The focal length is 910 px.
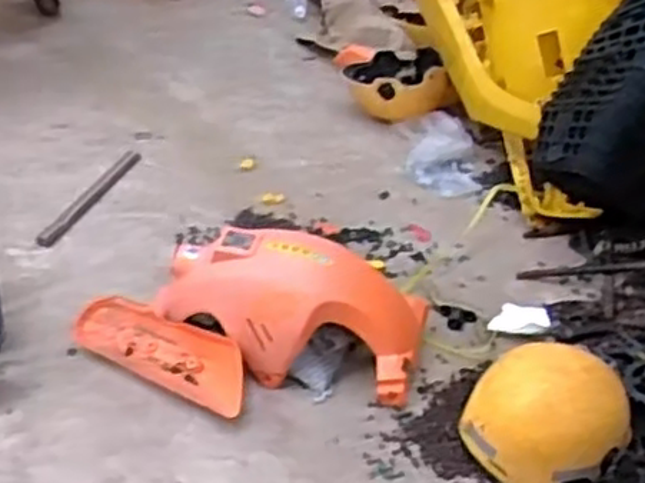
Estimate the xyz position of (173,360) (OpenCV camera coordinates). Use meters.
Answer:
(-0.255, 0.205, 1.567)

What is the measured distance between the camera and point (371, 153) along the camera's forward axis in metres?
2.384

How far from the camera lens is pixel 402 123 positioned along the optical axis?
2.537 m

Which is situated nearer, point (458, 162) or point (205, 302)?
point (205, 302)

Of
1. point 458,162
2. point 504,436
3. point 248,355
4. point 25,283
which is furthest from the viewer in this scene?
point 458,162

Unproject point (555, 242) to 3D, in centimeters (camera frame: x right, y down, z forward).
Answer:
(53.1, 0.2, 206.0)

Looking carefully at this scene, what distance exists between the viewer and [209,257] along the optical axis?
1.530 meters

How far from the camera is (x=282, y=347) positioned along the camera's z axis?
4.948ft

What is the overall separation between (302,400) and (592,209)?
87.6 cm

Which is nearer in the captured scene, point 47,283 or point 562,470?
point 562,470

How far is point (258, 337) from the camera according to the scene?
1499 millimetres

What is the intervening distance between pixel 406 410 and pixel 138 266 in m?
0.694

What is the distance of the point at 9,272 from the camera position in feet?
5.880

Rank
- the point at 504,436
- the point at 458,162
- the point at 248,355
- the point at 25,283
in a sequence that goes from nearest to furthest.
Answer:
the point at 504,436
the point at 248,355
the point at 25,283
the point at 458,162

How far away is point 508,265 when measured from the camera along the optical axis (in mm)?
1973

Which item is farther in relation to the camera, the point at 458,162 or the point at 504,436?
the point at 458,162

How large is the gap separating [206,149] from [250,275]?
0.916 m

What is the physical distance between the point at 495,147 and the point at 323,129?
1.534ft

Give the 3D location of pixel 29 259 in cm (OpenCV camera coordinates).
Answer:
(-59.2, 3.6, 185.4)

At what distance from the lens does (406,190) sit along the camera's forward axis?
2212 mm

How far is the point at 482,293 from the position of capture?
1.869m

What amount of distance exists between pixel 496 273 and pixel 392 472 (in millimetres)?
674

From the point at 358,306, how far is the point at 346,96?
1.257 metres
